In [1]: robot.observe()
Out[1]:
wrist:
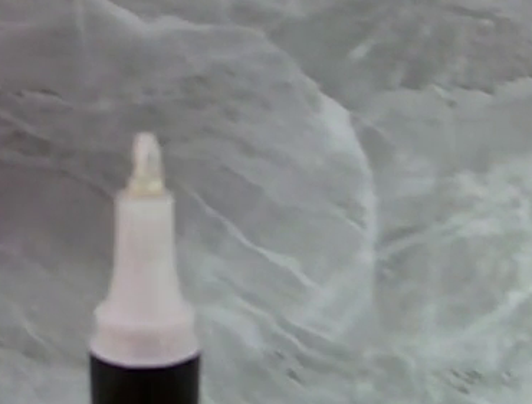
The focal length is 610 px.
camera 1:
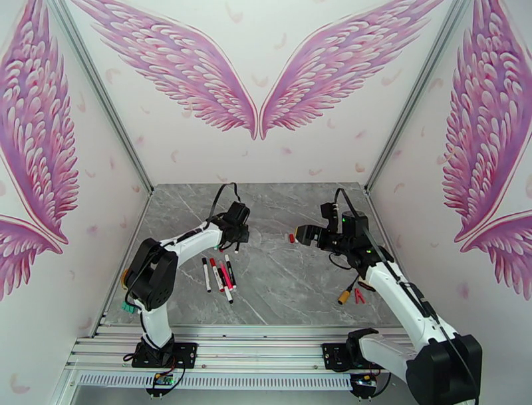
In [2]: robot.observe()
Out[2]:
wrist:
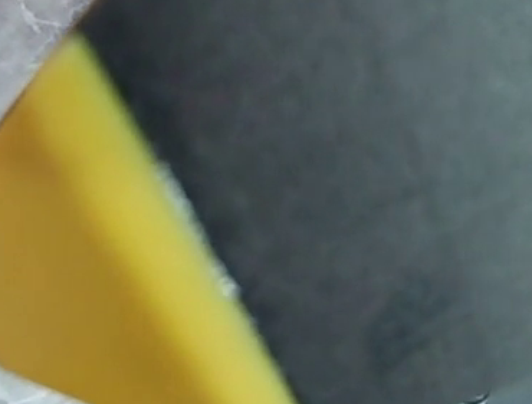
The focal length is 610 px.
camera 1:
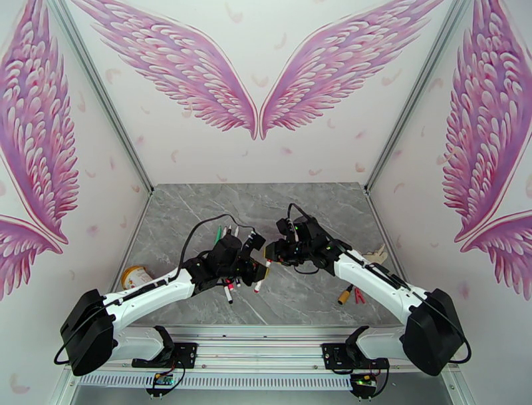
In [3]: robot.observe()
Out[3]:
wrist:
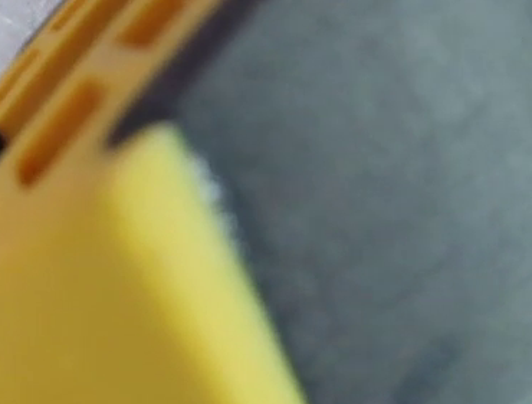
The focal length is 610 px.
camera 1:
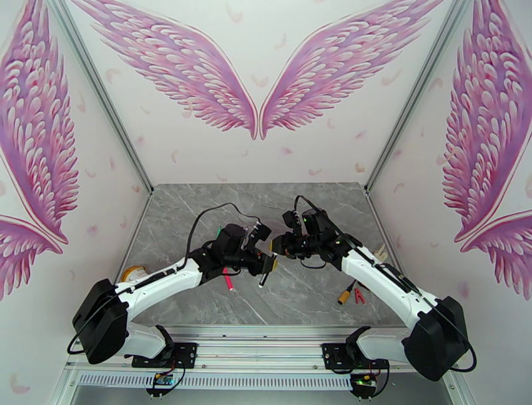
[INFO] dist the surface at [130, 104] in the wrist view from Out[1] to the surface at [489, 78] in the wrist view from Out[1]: 126 mm
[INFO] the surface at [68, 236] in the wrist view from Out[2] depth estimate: 41 mm
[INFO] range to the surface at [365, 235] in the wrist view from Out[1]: 188 mm
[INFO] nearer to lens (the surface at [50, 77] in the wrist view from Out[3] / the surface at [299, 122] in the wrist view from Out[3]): the surface at [299, 122] in the wrist view from Out[3]
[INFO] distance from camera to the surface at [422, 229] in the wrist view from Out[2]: 40 mm
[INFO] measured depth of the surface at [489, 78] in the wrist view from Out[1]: 203 mm
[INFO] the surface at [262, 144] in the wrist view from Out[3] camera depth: 32 mm
